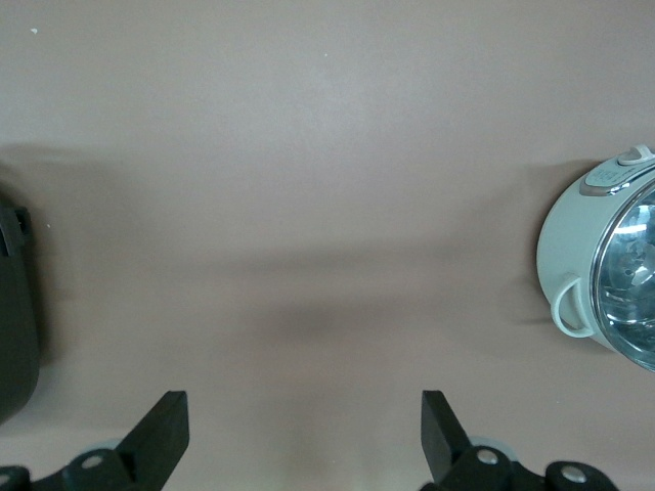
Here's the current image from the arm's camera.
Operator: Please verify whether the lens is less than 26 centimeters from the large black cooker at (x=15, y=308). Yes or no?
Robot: No
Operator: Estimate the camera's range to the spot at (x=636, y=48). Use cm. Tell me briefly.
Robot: About 48.7 centimeters.
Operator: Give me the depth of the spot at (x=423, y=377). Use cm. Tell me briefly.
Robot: It's 57.0 centimeters away.
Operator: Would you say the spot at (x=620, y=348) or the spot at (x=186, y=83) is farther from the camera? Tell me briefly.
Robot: The spot at (x=186, y=83) is deeper.
